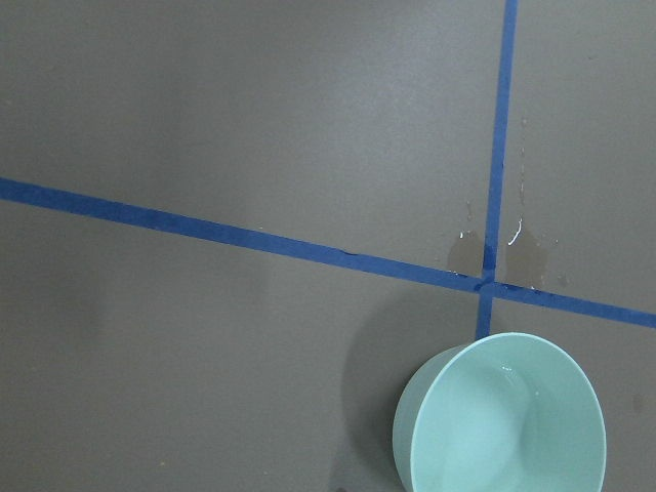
Input: Which of the spot at pixel (347, 310) and the spot at pixel (597, 175) is at the front, depth-wise?
Output: the spot at pixel (347, 310)
Input: How far away does the spot at pixel (294, 268) sit from the point where this was shot, in centimetres?
Output: around 27 cm
Input: Guess how far the spot at pixel (235, 74) is from the lens. Report lengths in centimetres.
Output: around 27 cm
